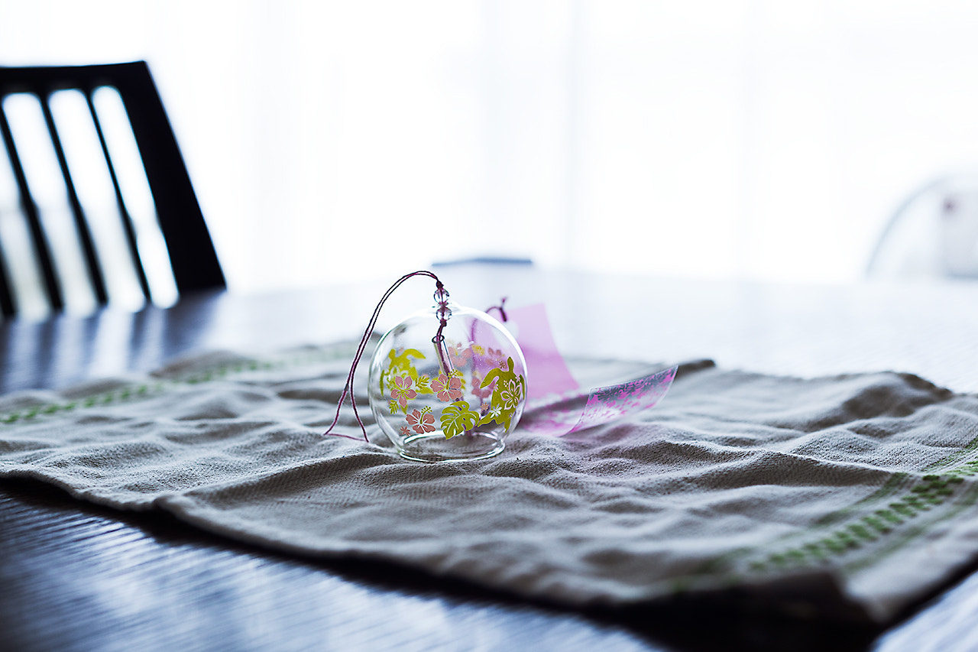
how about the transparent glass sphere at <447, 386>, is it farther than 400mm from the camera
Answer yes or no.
yes

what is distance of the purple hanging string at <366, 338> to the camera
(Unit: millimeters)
approximately 746mm

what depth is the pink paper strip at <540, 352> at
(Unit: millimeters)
approximately 875mm

